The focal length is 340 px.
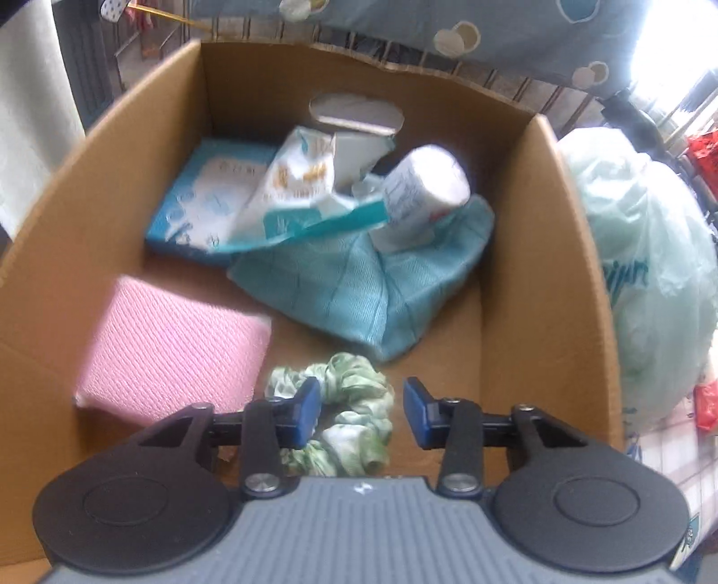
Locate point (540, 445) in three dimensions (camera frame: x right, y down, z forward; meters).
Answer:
(0.044, 0.034, 0.068)

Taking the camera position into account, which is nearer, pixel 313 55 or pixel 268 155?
pixel 313 55

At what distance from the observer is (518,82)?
1155 millimetres

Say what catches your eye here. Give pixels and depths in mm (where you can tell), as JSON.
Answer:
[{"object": "pink sponge", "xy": [175, 346]}, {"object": "cardboard box", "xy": [552, 251]}, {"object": "wipes packets", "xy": [287, 189]}, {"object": "pale green plastic bag", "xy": [646, 269], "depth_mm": 174}, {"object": "green scrunchie", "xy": [354, 426]}]

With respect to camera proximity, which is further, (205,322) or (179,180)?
(179,180)

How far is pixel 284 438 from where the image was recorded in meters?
0.088

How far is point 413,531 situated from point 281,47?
0.995 ft

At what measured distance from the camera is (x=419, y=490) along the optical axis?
58 millimetres

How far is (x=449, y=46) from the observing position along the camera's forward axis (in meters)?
1.037

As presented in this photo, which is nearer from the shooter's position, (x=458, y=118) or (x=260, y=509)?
(x=260, y=509)

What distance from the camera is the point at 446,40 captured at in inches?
39.92

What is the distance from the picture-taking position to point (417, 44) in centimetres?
105.0

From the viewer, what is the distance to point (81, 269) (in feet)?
0.459

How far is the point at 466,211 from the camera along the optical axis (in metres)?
0.240

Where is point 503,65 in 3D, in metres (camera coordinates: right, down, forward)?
(0.611, -1.013, 1.061)

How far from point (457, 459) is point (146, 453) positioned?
71mm

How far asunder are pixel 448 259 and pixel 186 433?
20.5 centimetres

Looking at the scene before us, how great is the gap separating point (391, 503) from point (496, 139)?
11.57 inches
